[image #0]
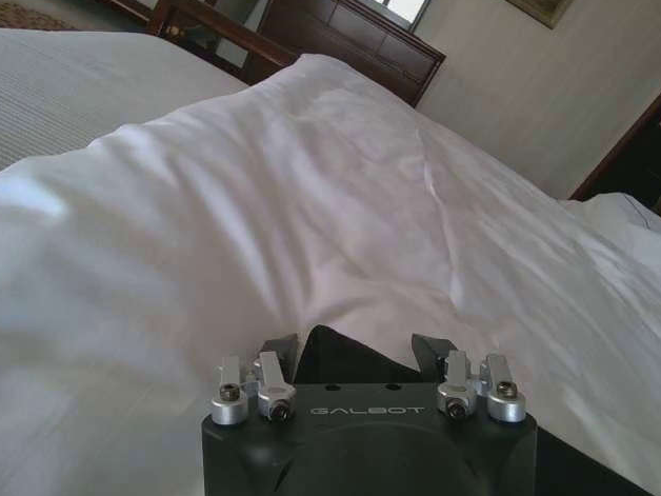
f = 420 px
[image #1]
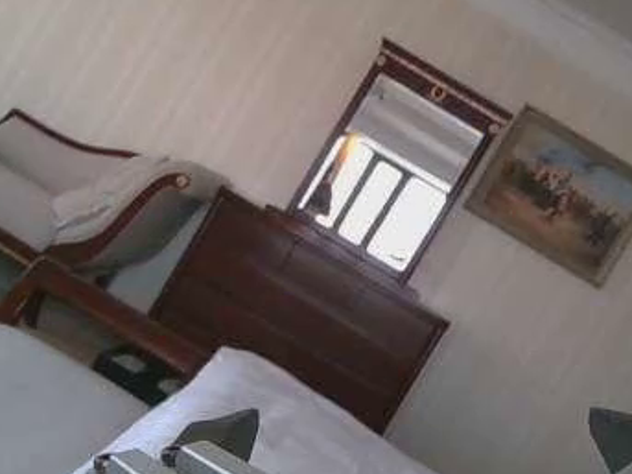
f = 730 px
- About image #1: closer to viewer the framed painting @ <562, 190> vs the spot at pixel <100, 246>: the spot at pixel <100, 246>
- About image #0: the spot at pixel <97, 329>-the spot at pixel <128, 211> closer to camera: the spot at pixel <97, 329>
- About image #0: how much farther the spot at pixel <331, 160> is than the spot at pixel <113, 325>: 29.0 cm
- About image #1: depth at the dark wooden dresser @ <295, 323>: 320.8 cm
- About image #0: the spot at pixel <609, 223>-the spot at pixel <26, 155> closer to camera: the spot at pixel <26, 155>
